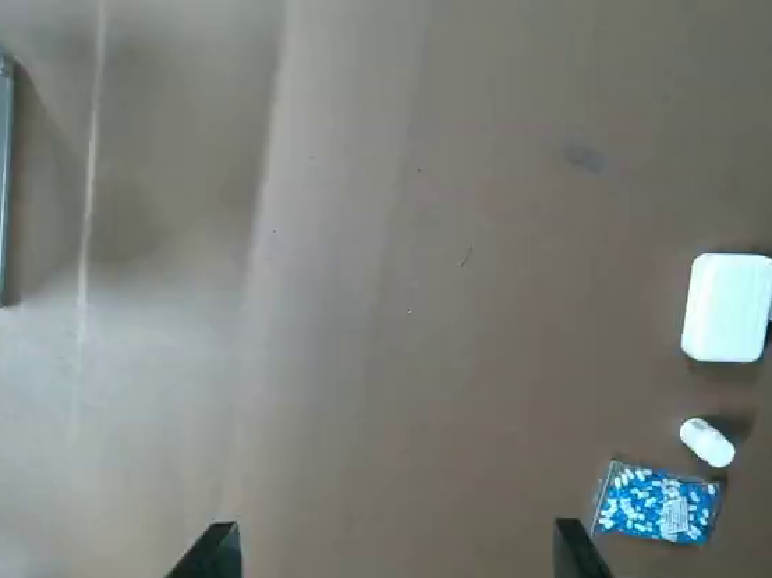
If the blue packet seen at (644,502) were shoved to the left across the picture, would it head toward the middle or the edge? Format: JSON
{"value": "the middle"}
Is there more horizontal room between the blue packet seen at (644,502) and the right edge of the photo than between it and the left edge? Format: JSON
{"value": "no"}
